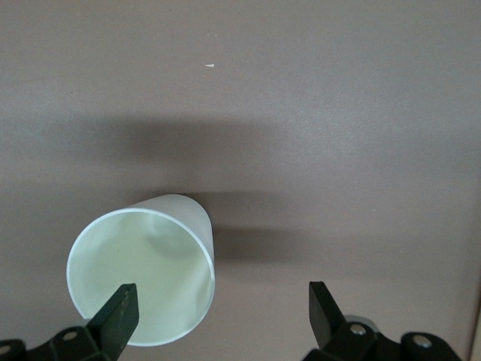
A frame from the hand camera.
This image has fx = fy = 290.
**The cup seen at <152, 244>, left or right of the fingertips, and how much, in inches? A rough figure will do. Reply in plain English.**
The left-right offset of the cup seen at <152, 244> with respect to the end effector is 2 in to the left.

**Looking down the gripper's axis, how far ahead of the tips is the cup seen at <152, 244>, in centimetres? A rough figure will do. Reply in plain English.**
Projected onto the approach axis, the distance from the fingertips to the cup seen at <152, 244> comes to 6 cm.

